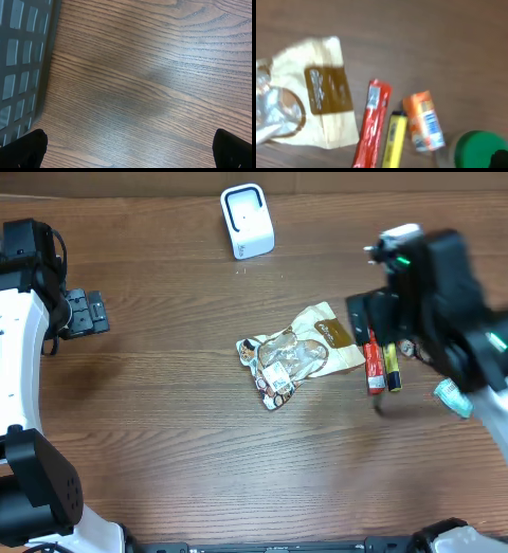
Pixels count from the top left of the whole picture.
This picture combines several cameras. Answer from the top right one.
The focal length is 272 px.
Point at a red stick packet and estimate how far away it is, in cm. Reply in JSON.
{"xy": [369, 135], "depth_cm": 37.3}
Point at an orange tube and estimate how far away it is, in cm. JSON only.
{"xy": [423, 121], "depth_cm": 34.8}
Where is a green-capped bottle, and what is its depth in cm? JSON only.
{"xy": [479, 152], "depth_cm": 31.4}
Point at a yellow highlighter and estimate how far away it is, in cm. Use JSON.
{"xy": [390, 156], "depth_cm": 36.0}
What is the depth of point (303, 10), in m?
0.422
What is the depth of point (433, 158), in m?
0.386
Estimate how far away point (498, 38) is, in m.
0.450
